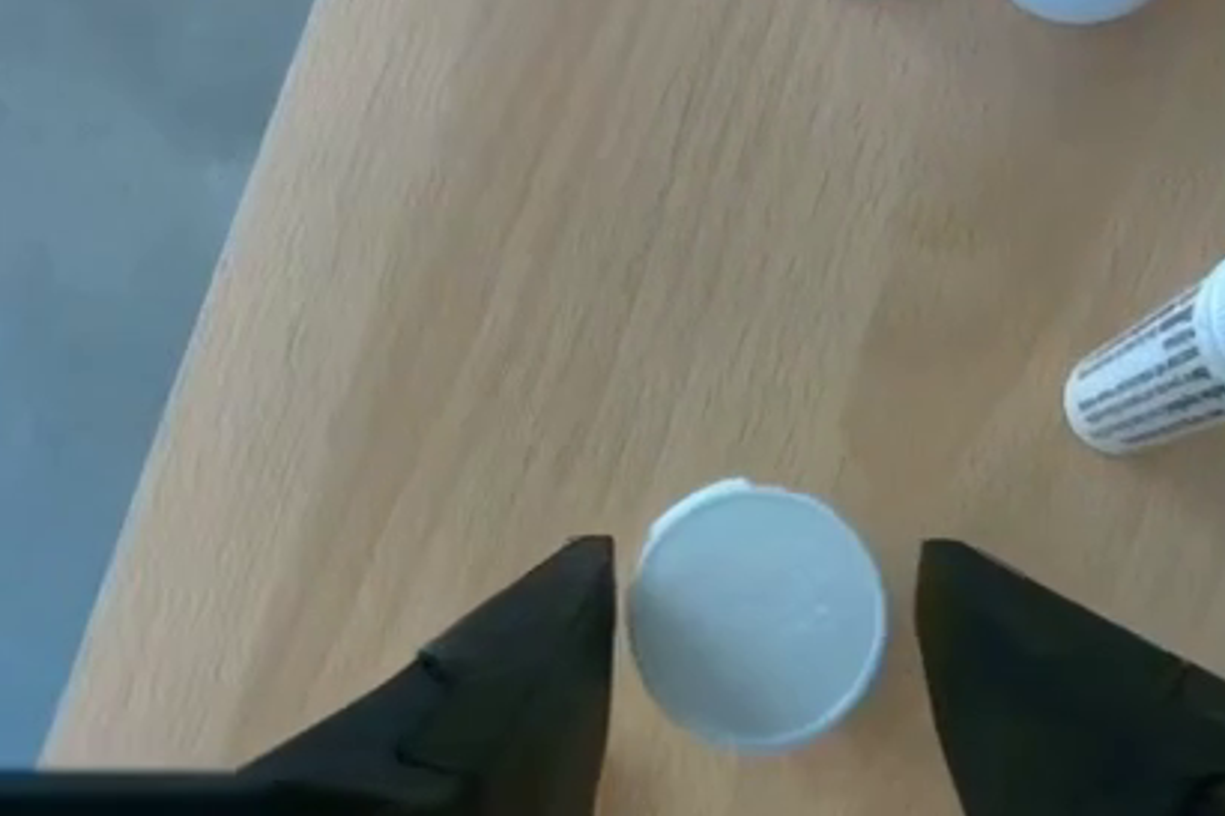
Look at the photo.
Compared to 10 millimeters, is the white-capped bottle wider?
yes
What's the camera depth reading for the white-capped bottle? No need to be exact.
Somewhere near 95 millimeters.
